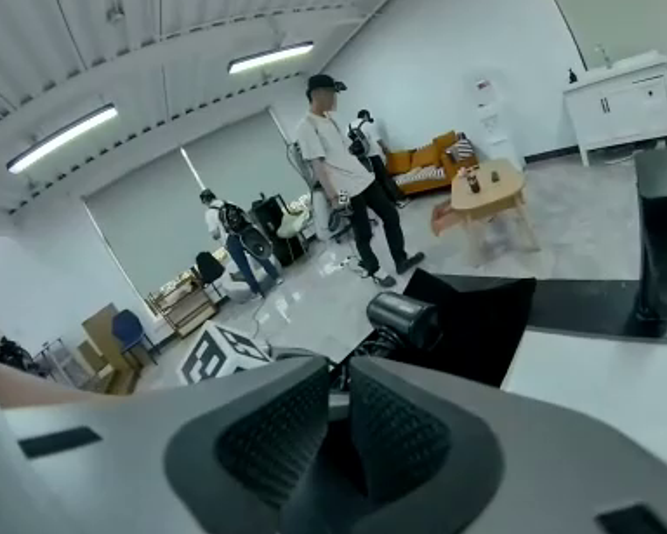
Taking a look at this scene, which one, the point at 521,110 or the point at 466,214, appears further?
the point at 521,110

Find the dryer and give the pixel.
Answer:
[402, 312]

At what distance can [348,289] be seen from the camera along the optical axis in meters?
2.47

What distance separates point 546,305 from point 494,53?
3411mm

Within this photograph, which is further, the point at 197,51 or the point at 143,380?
the point at 143,380

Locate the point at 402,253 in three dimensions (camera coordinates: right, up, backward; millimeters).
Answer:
(575, 110, -2145)

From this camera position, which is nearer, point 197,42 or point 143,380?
point 197,42

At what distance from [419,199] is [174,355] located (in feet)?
13.17

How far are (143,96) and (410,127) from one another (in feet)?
12.33

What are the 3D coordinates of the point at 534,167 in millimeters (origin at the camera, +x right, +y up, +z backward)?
(2342, 1089, -2428)

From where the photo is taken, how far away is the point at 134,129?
2955 millimetres

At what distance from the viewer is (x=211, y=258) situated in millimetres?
4065

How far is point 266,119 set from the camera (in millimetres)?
4327

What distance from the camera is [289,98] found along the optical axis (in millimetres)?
4332

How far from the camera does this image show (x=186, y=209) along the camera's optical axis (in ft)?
12.75

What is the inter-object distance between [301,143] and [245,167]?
3007mm

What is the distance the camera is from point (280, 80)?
13.760ft

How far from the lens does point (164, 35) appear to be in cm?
161.2
